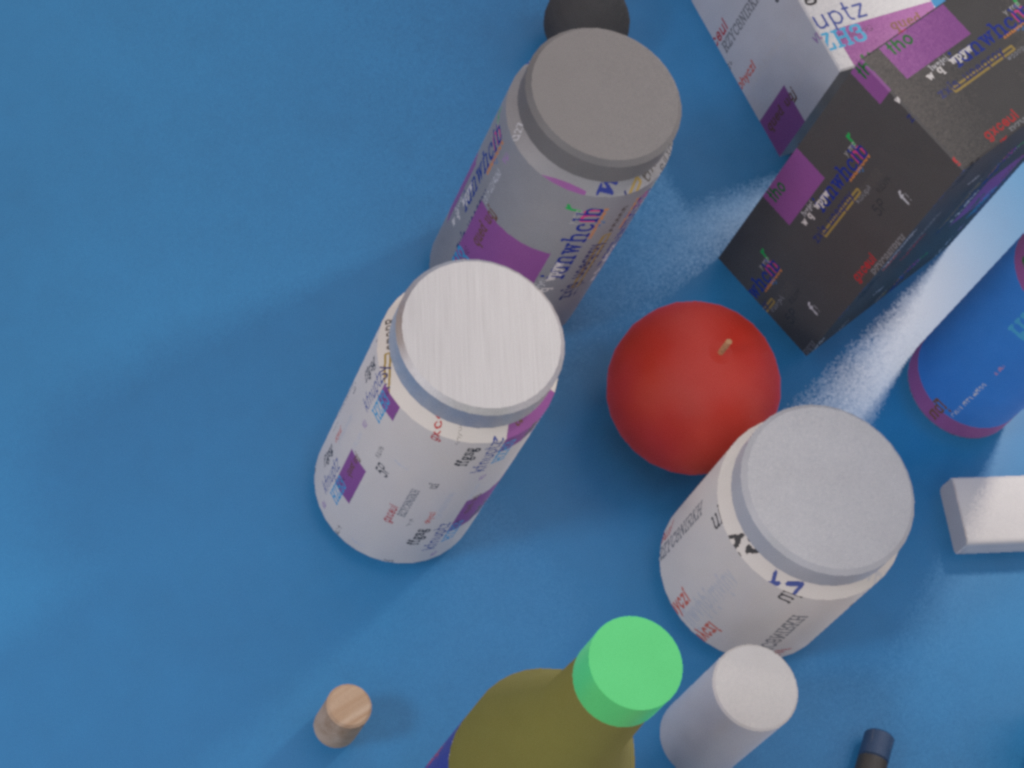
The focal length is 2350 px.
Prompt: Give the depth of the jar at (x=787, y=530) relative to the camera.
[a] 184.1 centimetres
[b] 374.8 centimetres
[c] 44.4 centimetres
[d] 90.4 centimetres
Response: [d] 90.4 centimetres

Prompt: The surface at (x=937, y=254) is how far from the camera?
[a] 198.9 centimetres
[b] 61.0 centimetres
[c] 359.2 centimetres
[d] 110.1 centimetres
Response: [d] 110.1 centimetres

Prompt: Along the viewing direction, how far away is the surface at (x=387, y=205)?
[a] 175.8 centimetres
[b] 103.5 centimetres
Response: [b] 103.5 centimetres

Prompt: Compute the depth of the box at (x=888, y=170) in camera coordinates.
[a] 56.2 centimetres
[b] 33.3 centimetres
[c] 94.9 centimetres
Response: [c] 94.9 centimetres

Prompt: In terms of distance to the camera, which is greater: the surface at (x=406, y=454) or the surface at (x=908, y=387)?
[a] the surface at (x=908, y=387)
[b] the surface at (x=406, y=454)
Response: [a] the surface at (x=908, y=387)

